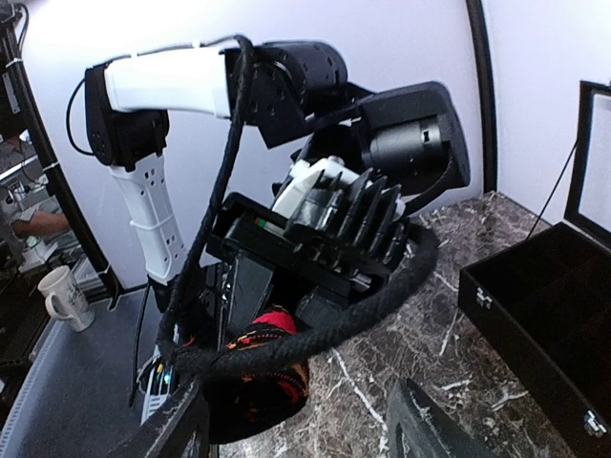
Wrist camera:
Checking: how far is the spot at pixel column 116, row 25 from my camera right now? 48.9 cm
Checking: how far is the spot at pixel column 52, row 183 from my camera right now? 58.1 cm
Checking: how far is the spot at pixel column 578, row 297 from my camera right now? 34.2 cm
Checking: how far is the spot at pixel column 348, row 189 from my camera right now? 10.1 cm
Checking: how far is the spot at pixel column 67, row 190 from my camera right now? 60.4 cm
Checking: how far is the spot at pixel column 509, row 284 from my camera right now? 45.4 cm
